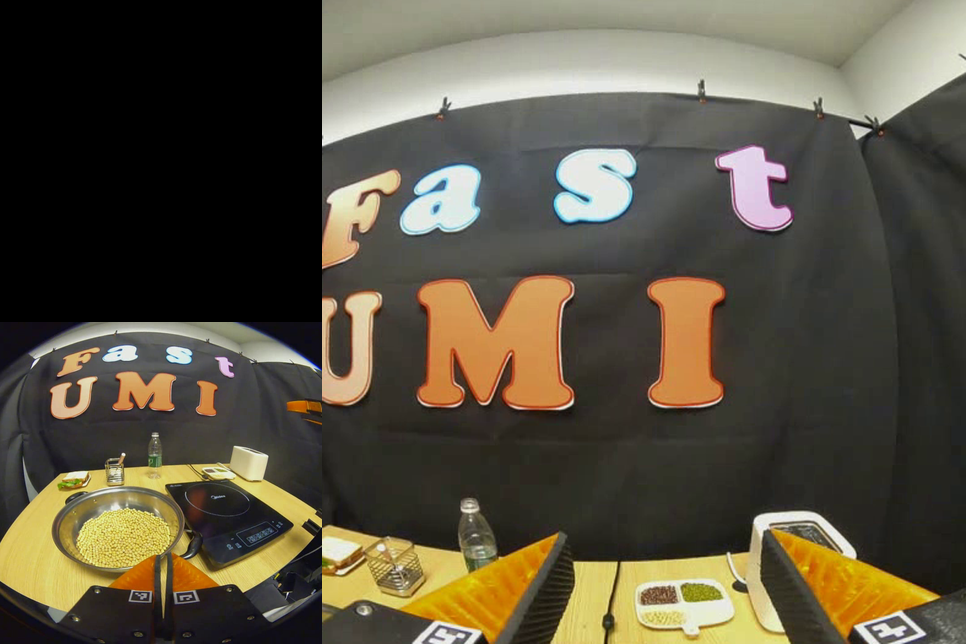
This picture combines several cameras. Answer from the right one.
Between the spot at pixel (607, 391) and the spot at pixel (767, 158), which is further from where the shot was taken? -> The spot at pixel (767, 158).
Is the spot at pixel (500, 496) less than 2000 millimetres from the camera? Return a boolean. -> True
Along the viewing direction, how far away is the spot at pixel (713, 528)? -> 727 millimetres.
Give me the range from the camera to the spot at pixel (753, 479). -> 753 millimetres.
